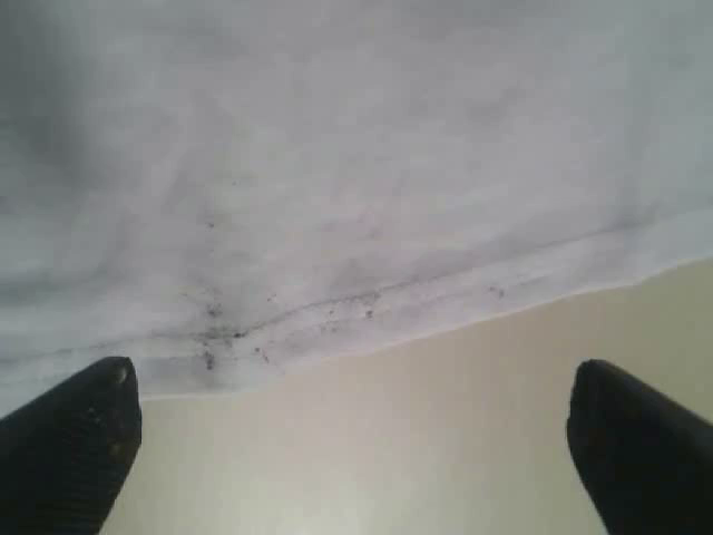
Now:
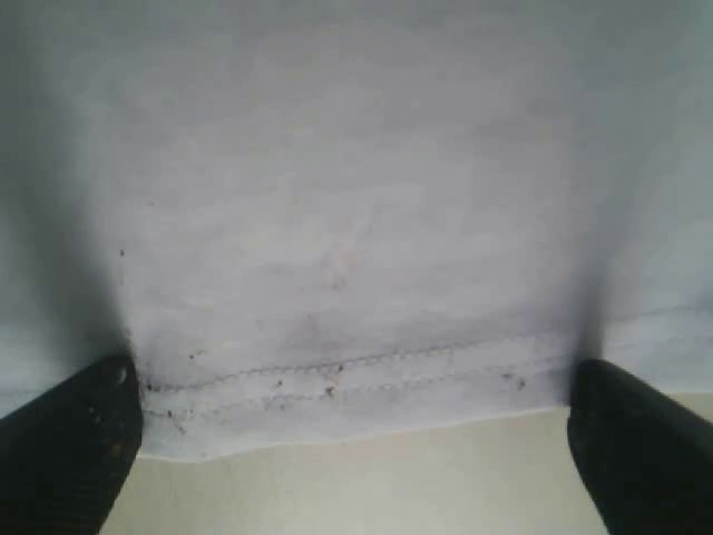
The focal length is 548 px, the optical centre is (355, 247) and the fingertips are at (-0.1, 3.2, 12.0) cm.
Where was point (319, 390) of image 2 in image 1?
[361, 314]
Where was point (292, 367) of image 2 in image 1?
[341, 299]
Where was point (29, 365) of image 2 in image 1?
[132, 319]
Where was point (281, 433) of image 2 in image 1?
[333, 348]
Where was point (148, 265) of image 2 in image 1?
[233, 233]
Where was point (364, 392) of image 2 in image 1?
[393, 312]
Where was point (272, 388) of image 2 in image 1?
[326, 316]
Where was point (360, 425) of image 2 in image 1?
[390, 336]
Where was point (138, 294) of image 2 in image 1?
[225, 257]
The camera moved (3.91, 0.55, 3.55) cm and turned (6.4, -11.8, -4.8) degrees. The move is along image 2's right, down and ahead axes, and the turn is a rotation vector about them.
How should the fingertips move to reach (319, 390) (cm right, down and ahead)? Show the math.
In image 1: (361, 314)
Lens distortion: small
Without the rotation = (361, 314) rotated by (-6.4, 11.8, 4.8) degrees = (468, 385)
Parallax in x = 468 - 319 = 149 px
Pixels from centre = 468 - 355 = 113 px
Depth = (focal length × move right - pixels from centre × move ahead) / parallax = (548 × 3.91 - 113 × 3.55) / 149 = (2142.68 - 401.15) / 149 = 1741.53 / 149 = 11.7 cm
Right of the camera = (x - centre x) × depth / focal length = (319 - 355) × 11.7 / 548 = -0.8 cm
Down from the camera = (y - centre y) × depth / focal length = (390 - 247) × 11.7 / 548 = 3.1 cm
From the fingertips = (right, down, depth) - fingertips = (-0.8, 3.1, 11.7) - (-0.1, 3.2, 12.0) = (-0.7, -0.1, -0.3) cm
Between the fingers? yes
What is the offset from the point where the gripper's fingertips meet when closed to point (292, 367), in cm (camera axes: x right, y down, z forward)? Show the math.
In image 1: (341, 299)
Lens distortion: small
Without the rotation = (341, 299) rotated by (-6.4, 11.8, 4.8) degrees = (449, 367)
Parallax in x = 449 - 292 = 157 px
Pixels from centre = 449 - 355 = 94 px
Depth = (focal length × move right - pixels from centre × move ahead) / parallax = (548 × 3.91 - 94 × 3.55) / 157 = (2142.68 - 333.7) / 157 = 1808.98 / 157 = 11.5 cm
Right of the camera = (x - centre x) × depth / focal length = (292 - 355) × 11.5 / 548 = -1.3 cm
Down from the camera = (y - centre y) × depth / focal length = (367 - 247) × 11.5 / 548 = 2.5 cm
From the fingertips = (right, down, depth) - fingertips = (-1.3, 2.5, 11.5) - (-0.1, 3.2, 12.0) = (-1.2, -0.7, -0.5) cm
Between the fingers? yes
